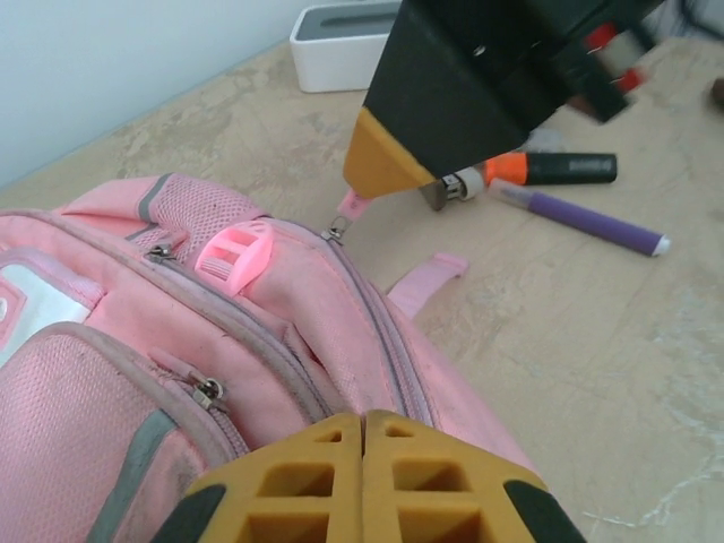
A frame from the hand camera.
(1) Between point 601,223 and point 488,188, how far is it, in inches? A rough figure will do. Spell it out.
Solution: Four inches.
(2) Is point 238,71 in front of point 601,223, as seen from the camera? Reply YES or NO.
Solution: NO.
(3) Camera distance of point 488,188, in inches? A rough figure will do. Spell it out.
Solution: Fifteen inches.
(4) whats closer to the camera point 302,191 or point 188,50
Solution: Point 302,191.
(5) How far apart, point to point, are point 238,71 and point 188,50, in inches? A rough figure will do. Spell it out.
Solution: Four inches.
